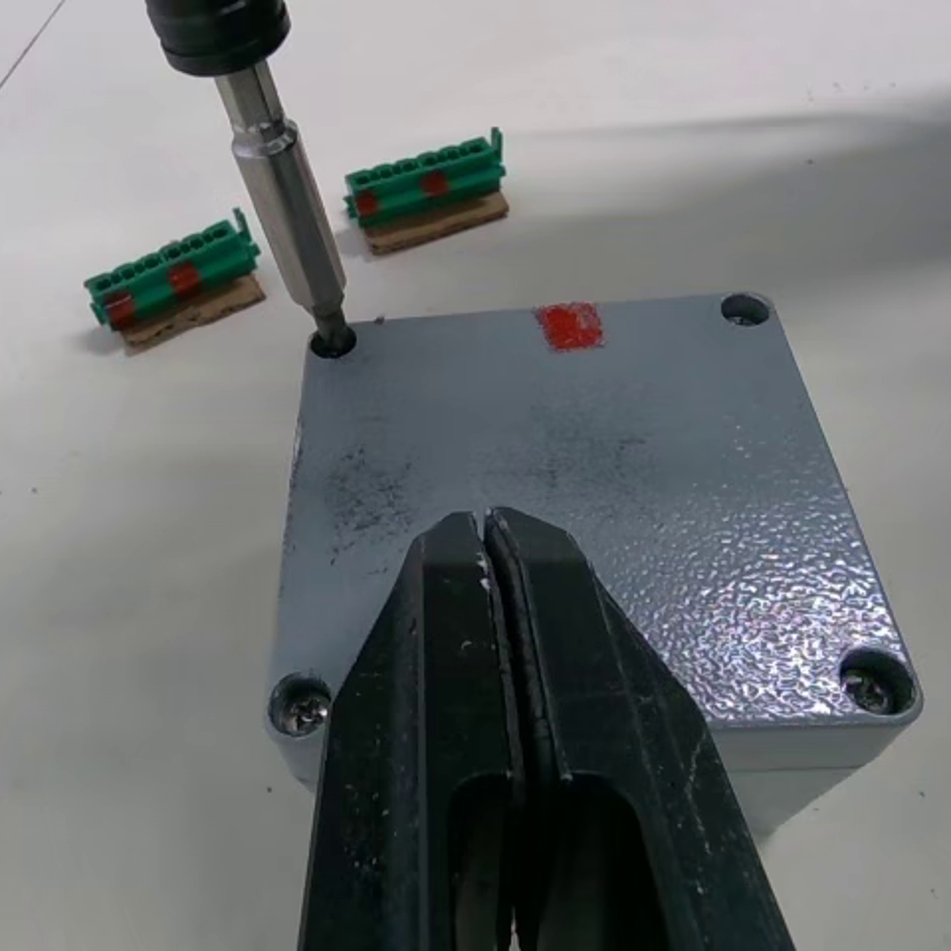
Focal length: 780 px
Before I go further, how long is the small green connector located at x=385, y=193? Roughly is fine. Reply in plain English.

It measures roughly 5 centimeters.

